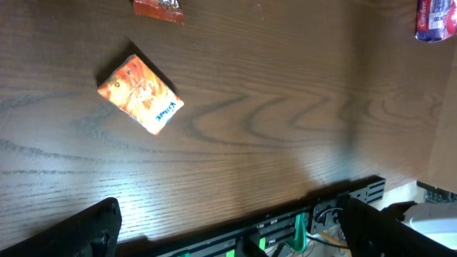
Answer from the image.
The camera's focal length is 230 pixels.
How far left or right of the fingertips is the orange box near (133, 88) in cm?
Left by 10 centimeters

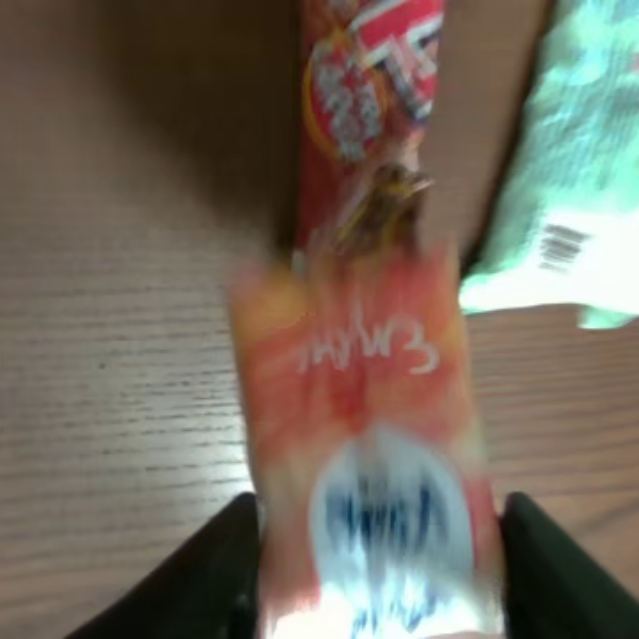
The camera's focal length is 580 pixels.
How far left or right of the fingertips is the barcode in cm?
Right by 5 centimeters

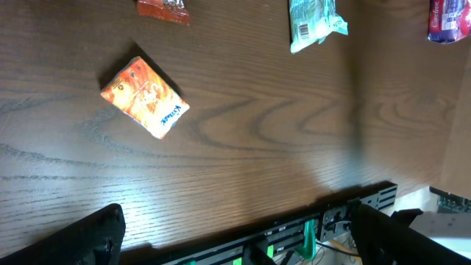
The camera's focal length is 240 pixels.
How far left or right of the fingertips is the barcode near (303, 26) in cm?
Right by 10 centimeters

